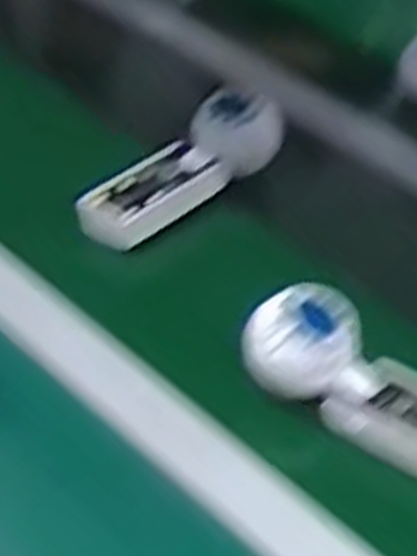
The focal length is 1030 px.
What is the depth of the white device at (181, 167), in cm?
75.5
